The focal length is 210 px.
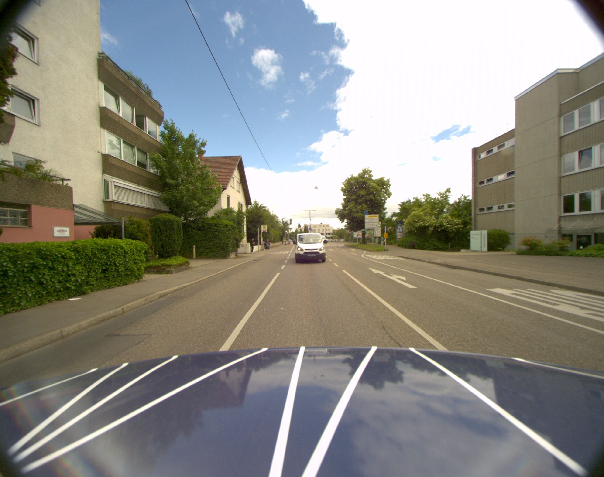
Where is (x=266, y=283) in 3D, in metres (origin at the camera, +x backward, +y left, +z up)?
(-8.29, 1.42, -1.66)

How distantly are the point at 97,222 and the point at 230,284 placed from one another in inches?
291

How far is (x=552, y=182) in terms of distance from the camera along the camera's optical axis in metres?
17.8

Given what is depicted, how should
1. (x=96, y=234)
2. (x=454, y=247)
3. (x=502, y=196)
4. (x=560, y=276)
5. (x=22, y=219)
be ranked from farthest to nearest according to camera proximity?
(x=454, y=247) > (x=502, y=196) > (x=96, y=234) > (x=560, y=276) > (x=22, y=219)

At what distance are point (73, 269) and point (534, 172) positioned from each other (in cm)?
3113

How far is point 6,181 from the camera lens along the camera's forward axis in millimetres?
3233

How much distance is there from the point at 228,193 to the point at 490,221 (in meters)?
30.6

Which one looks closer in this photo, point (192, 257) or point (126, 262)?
point (126, 262)

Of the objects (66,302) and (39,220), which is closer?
(66,302)

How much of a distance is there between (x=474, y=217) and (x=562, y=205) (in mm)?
8519

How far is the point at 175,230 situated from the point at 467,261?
17.7 metres

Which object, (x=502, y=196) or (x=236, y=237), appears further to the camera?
(x=502, y=196)

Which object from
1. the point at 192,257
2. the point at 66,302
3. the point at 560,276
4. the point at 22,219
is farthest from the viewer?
the point at 192,257

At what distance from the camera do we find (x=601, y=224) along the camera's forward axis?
15040 mm

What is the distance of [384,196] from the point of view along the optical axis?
125 ft

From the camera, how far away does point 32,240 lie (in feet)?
23.6

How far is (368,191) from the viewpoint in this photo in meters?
38.6

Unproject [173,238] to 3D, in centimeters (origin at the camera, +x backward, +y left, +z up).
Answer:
(-1062, 649, 10)

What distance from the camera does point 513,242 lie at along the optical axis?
18.0 m

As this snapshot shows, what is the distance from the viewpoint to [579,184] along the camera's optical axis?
16.2 meters

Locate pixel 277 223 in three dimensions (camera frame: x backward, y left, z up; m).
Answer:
(-47.98, 5.82, 4.01)

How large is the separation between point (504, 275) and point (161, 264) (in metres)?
16.0

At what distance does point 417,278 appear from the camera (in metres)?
9.58
